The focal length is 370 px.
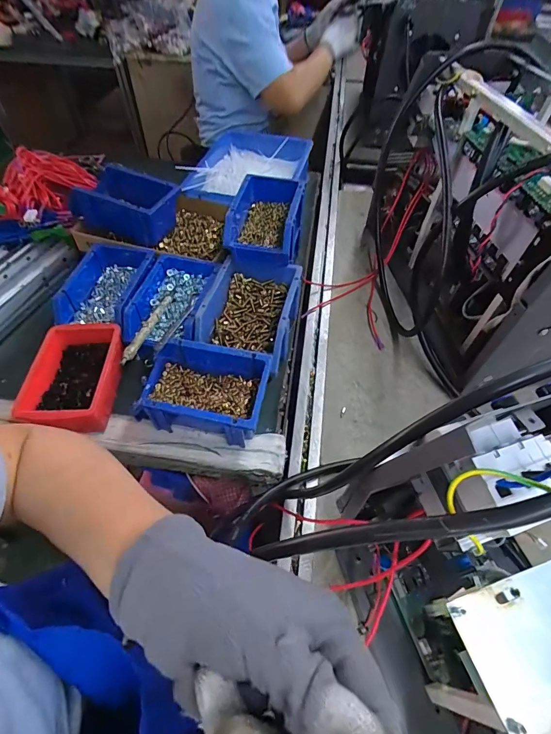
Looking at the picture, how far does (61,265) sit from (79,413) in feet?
1.11

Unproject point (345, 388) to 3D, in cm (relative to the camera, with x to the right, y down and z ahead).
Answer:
(10.6, 3.2, 56.1)

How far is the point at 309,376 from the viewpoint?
579 mm

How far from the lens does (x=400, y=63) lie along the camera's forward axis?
33.87 inches

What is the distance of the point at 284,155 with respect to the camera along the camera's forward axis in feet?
2.74

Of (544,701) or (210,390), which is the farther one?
(210,390)

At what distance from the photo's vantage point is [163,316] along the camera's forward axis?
55.2 centimetres

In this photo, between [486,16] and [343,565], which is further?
[486,16]

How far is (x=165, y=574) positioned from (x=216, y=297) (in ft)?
1.39

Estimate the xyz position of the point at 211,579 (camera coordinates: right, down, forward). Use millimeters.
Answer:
(-29, 98, 171)

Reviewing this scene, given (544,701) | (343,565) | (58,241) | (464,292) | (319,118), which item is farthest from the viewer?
(319,118)

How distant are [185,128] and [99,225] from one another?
27.22 inches

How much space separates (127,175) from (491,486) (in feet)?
2.31

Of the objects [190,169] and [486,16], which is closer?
[190,169]

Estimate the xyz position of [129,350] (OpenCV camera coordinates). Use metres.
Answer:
(-0.194, -0.022, 0.494)

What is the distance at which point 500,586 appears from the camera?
208mm

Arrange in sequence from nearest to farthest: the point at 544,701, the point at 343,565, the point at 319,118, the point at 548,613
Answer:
the point at 544,701, the point at 548,613, the point at 343,565, the point at 319,118

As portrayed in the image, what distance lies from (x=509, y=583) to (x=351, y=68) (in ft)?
4.86

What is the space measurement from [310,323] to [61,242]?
47.4 centimetres

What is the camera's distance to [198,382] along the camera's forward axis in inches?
19.80

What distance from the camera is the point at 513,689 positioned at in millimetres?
183

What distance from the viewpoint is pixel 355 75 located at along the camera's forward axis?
1.23 meters

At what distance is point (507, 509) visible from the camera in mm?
182
